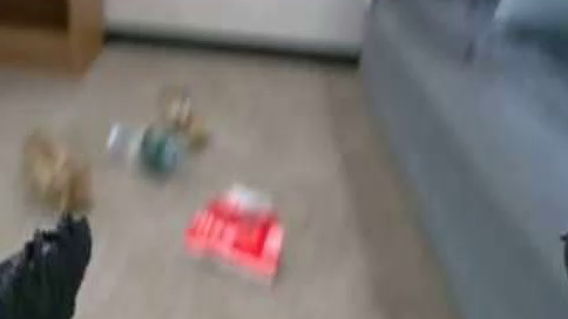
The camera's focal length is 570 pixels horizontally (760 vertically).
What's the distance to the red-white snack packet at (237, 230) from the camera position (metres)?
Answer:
0.930 metres.
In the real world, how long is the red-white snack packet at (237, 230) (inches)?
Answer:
6.0 inches.
